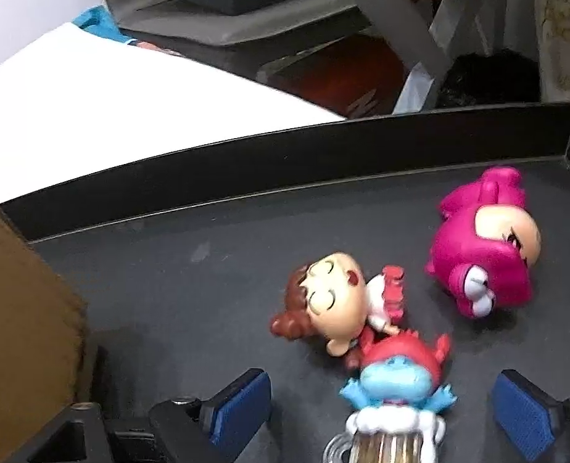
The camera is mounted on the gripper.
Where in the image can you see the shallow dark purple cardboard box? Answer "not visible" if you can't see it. not visible
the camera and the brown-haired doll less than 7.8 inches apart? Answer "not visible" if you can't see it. yep
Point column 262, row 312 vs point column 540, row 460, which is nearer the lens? point column 540, row 460
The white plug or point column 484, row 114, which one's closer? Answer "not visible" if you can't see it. not visible
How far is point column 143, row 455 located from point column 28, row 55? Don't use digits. twenty-six inches
